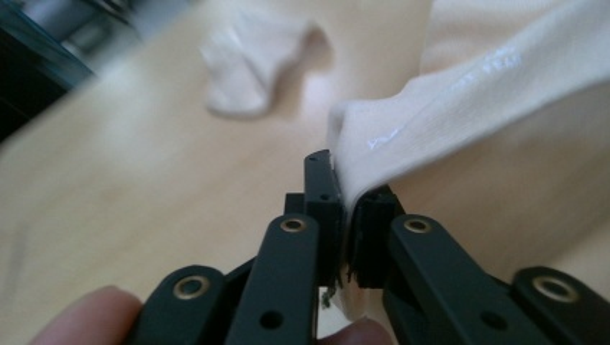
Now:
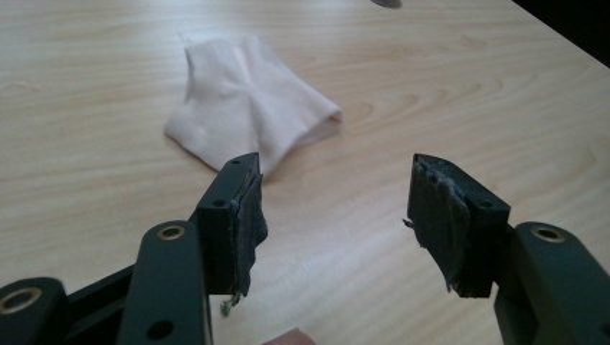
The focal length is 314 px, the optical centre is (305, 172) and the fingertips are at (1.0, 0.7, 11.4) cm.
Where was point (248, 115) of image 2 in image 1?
[246, 68]
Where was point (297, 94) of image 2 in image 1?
[275, 32]
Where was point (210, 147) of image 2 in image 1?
[232, 104]
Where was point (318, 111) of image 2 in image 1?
[293, 33]
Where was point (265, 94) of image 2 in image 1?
[252, 48]
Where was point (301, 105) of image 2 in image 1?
[282, 37]
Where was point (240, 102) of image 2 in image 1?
[239, 63]
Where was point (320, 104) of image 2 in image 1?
[292, 28]
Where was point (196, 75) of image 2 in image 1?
[209, 64]
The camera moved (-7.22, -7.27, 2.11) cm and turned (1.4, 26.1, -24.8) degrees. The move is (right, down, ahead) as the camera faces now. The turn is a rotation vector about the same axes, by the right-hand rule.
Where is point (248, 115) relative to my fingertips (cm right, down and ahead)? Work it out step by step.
In image 1: (246, 68)
Lens distortion: small
With the camera's turn undone = (246, 68) rotated by (-1.4, -26.1, 24.8) degrees = (140, 7)
Disparity in x = 140 - 248 = -108 px
Pixels from centre = 140 - 305 = -165 px
Depth = (focal length * move right - pixels from centre * move ahead) / disparity = (314 * (-7.22) - (-165) * 2.11) / (-108) = (-2267.08 - (-348.15)) / (-108) = -1918.93 / (-108) = 17.8 cm
Right of the camera = (x - centre x) * depth / focal length = (248 - 305) * 17.8 / 314 = -3.2 cm
Down from the camera = (y - centre y) * depth / focal length = (115 - 172) * 17.8 / 314 = -3.2 cm
From the fingertips = (right, down, depth) - fingertips = (-3.2, -3.2, 17.8) - (1.0, 0.7, 11.4) = (-4.2, -3.9, 6.4) cm
Is that point where the fingertips would close? no
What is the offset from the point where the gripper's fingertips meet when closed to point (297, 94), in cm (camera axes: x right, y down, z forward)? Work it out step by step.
In image 1: (275, 32)
Lens distortion: small
With the camera's turn undone = (275, 32) rotated by (-1.4, -26.1, 24.8) degrees = (191, -6)
Disparity in x = 191 - 297 = -106 px
Pixels from centre = 191 - 305 = -114 px
Depth = (focal length * move right - pixels from centre * move ahead) / disparity = (314 * (-7.22) - (-114) * 2.11) / (-106) = (-2267.08 - (-240.54)) / (-106) = -2026.54 / (-106) = 19.1 cm
Right of the camera = (x - centre x) * depth / focal length = (297 - 305) * 19.1 / 314 = -0.5 cm
Down from the camera = (y - centre y) * depth / focal length = (94 - 172) * 19.1 / 314 = -4.7 cm
From the fingertips = (right, down, depth) - fingertips = (-0.5, -4.7, 19.1) - (1.0, 0.7, 11.4) = (-1.5, -5.4, 7.7) cm
Is that point where the fingertips would close? no
